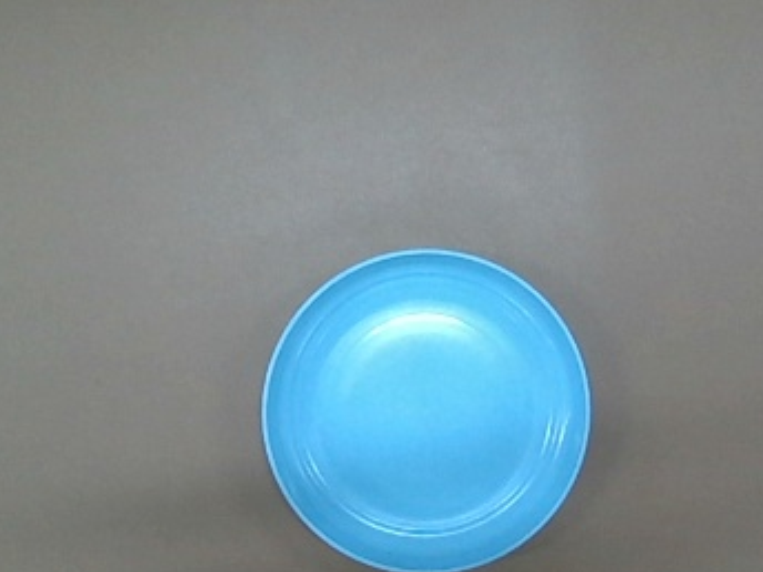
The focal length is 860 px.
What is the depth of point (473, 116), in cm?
53.1
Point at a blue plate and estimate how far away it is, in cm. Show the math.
Pixel: (426, 411)
Endpoints: (262, 412), (591, 412)
Span in pixels = 591 − 262 = 329 px
Actual span ≈ 19.8 cm
Depth = focal length × actual span ÷ span in pixels = 860 × 19.8 ÷ 329 = 51.8 cm
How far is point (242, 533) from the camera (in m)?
0.54
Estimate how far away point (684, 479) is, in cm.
55.1
